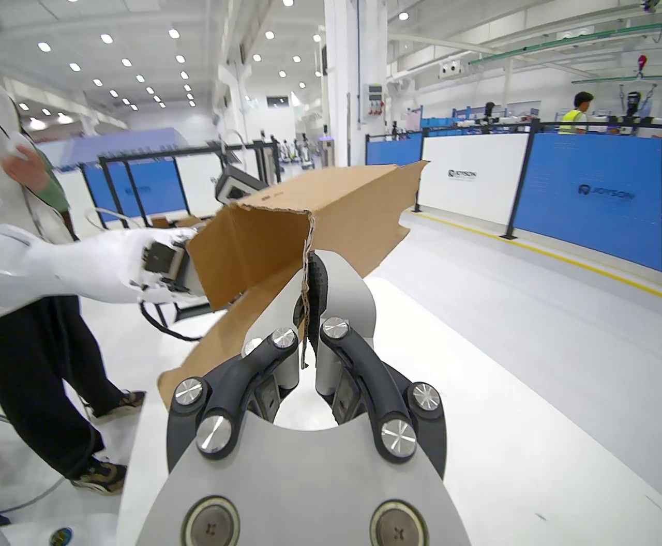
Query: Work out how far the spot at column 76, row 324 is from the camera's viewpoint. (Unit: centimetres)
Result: 79.2 centimeters
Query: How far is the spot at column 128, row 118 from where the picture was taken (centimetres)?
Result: 535.7 centimeters
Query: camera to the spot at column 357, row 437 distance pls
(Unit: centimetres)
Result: 6.0 centimeters
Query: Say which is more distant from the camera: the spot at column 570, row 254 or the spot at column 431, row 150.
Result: the spot at column 431, row 150
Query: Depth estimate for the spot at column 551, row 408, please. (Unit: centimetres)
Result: 33.2 centimeters
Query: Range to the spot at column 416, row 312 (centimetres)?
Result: 55.4 centimeters
